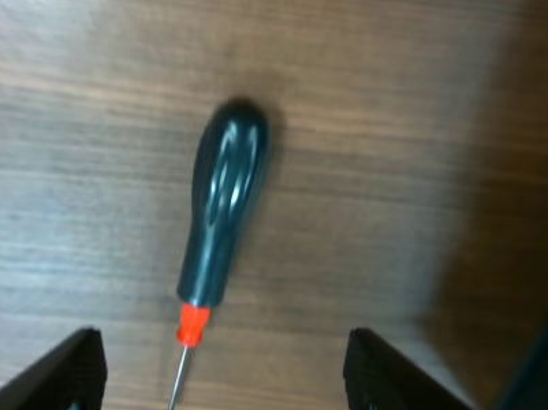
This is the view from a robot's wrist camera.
gripper aperture needed for the rounded dark handle, in meters?
0.021 meters
Camera-to-rounded dark handle range?
1) 0.071 meters 2) 0.135 meters 3) 0.259 meters 4) 0.494 meters
2
